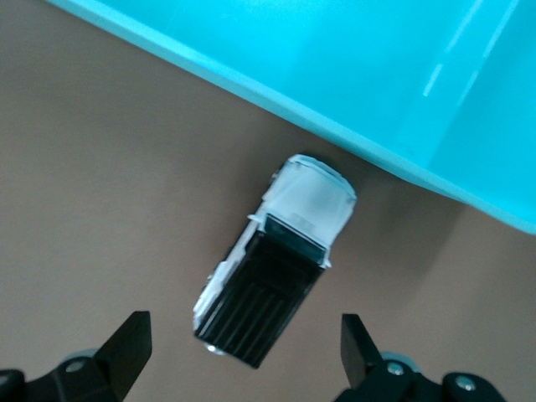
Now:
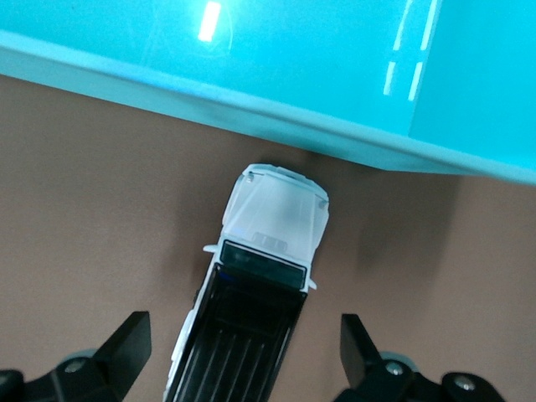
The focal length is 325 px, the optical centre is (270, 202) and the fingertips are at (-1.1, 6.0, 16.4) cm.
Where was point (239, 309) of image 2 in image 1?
[270, 268]
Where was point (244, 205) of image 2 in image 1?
[288, 188]
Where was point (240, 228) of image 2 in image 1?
[281, 206]
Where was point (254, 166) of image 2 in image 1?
[301, 157]
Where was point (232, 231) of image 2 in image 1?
[274, 207]
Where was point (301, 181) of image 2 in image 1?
[336, 178]
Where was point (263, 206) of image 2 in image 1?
[303, 193]
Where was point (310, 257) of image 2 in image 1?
[331, 241]
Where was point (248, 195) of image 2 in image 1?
[292, 181]
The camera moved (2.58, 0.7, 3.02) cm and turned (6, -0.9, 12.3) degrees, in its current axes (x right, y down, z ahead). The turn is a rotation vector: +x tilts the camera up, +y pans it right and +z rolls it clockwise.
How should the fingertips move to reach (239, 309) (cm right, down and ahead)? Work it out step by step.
In image 1: (270, 268)
Lens distortion: small
Without the rotation = (270, 268) rotated by (-6, 0.9, -12.3) degrees = (293, 302)
Parallax in x = 293 - 239 = 54 px
Pixels from centre = 293 - 270 = 23 px
Depth = (focal length * move right - pixels from centre * move ahead) / parallax = (325 * 2.58 - 23 * 3.02) / 54 = (838.5 - 69.46) / 54 = 769.04 / 54 = 14.2 cm
Right of the camera = (x - centre x) * depth / focal length = (239 - 270) * 14.2 / 325 = -1.4 cm
Down from the camera = (y - centre y) * depth / focal length = (309 - 202) * 14.2 / 325 = 4.7 cm
Offset = (right, down, depth) - fingertips = (-1.4, 4.7, 14.2) - (-1.1, 6.0, 16.4) = (-0.3, -1.3, -2.2) cm
Between the fingers? maybe
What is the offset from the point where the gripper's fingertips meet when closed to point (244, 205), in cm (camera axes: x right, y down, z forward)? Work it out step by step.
In image 1: (288, 188)
Lens distortion: small
Without the rotation = (288, 188) rotated by (-6, 0.9, -12.3) degrees = (293, 218)
Parallax in x = 293 - 244 = 49 px
Pixels from centre = 293 - 270 = 23 px
Depth = (focal length * move right - pixels from centre * move ahead) / parallax = (325 * 2.58 - 23 * 3.02) / 49 = (838.5 - 69.46) / 49 = 769.04 / 49 = 15.7 cm
Right of the camera = (x - centre x) * depth / focal length = (244 - 270) * 15.7 / 325 = -1.3 cm
Down from the camera = (y - centre y) * depth / focal length = (205 - 202) * 15.7 / 325 = 0.1 cm
Offset = (right, down, depth) - fingertips = (-1.3, 0.1, 15.7) - (-1.1, 6.0, 16.4) = (-0.2, -5.9, -0.7) cm
Between the fingers? no
